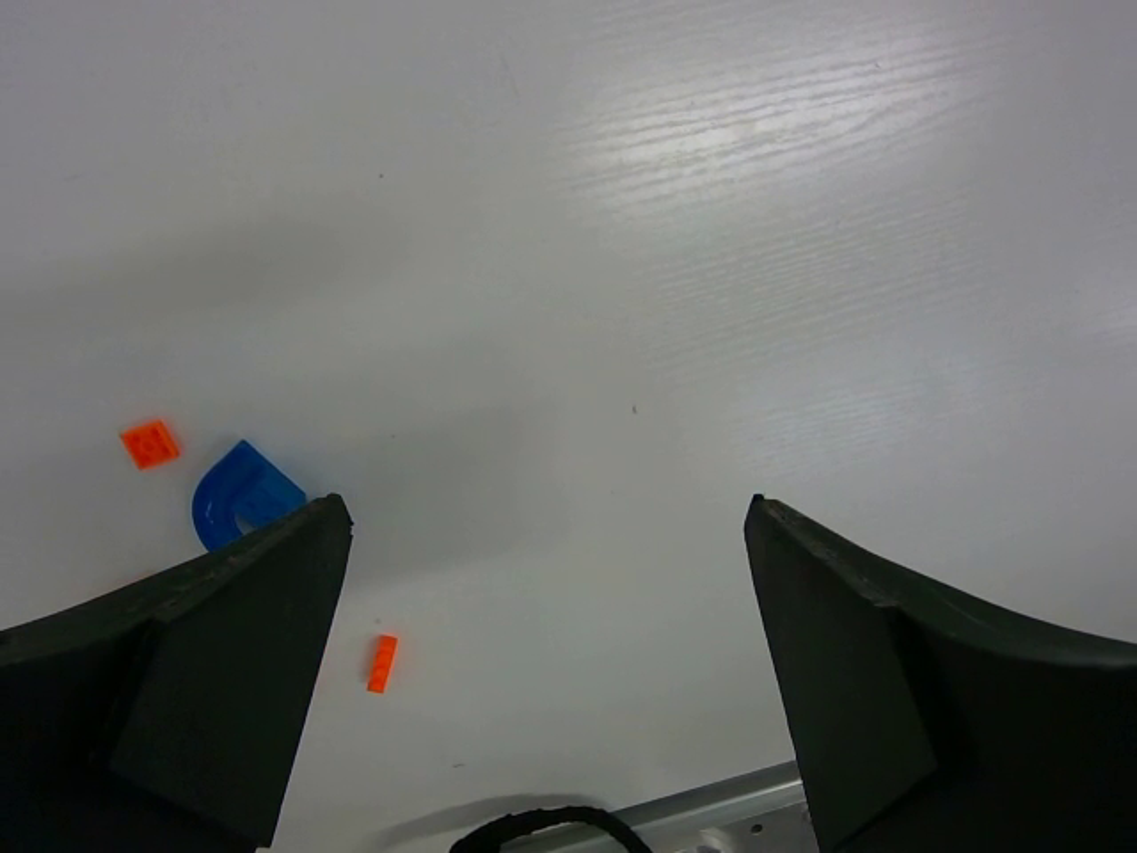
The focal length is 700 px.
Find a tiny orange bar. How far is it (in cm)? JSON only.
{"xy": [384, 649], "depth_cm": 30.7}
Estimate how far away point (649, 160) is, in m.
0.263
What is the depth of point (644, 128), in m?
0.259
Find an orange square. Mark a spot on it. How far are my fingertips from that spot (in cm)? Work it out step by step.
Where the fingertips would meet: at (543, 514), depth: about 14.9 cm
Orange square: at (151, 445), depth: about 27.1 cm
Forward = object depth - fingertip depth = 27.1 - 14.9 = 12.2 cm
Right of the fingertips: about -16.0 cm
Down from the fingertips: about -1.2 cm
Straight-line distance = sqrt(forward^2 + right^2 + down^2) = sqrt(12.2^2 + (-16.0)^2 + (-1.2)^2) = 20.2 cm
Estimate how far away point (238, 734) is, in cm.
10.3
